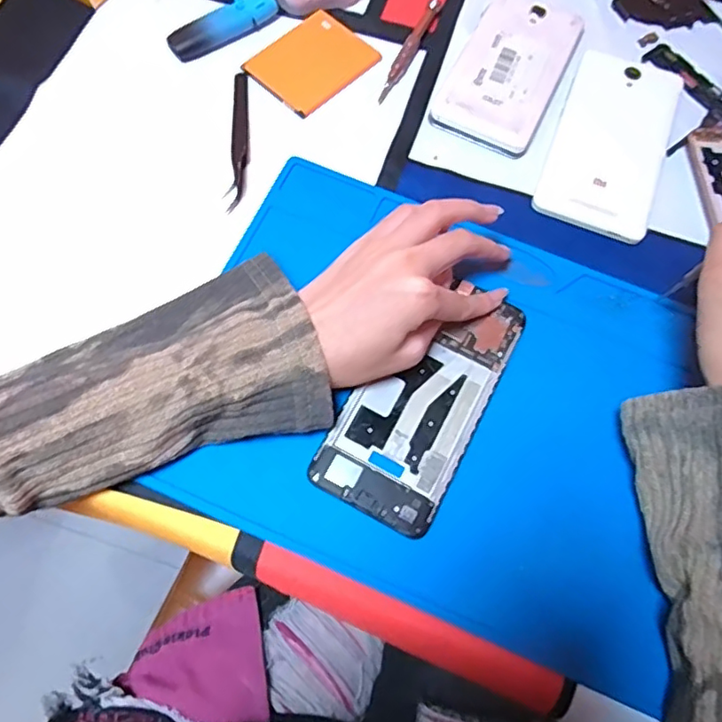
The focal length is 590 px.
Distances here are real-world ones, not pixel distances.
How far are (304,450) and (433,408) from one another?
0.076 meters

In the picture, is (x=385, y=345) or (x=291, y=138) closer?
(x=385, y=345)

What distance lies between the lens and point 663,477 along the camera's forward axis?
11.70 inches

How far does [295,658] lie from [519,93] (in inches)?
17.62

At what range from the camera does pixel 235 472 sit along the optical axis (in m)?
0.324

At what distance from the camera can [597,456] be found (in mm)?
327

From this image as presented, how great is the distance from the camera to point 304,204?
0.386 metres

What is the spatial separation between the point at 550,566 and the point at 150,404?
0.221m

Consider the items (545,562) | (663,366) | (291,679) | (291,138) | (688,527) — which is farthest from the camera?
(291,679)

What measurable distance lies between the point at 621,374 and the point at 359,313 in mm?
164

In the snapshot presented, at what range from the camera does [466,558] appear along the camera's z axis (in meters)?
0.310

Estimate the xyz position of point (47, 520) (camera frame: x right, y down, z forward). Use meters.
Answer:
(-0.547, 0.278, 1.033)

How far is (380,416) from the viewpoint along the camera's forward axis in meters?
0.335

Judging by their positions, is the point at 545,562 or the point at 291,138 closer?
the point at 545,562

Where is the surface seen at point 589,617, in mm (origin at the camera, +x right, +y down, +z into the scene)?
(116, 131, 301)

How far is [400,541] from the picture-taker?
0.310 meters

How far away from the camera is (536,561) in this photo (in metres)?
0.310

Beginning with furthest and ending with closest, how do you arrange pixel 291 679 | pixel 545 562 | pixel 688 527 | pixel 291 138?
pixel 291 679
pixel 291 138
pixel 545 562
pixel 688 527

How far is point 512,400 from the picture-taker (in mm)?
339

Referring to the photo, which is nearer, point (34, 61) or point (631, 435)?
point (631, 435)

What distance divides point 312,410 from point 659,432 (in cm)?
17.5

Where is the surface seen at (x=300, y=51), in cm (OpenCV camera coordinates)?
(-4.4, -22.6, 43.3)

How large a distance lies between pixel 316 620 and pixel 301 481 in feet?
0.683
